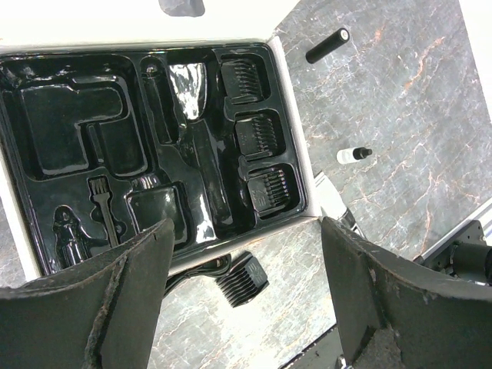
> Straight-line distance, gripper fingertips to the black moulded tray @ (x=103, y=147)?
roughly 170 mm
> Straight-line distance, gripper fingertips to the small brush @ (x=98, y=184)?
roughly 161 mm
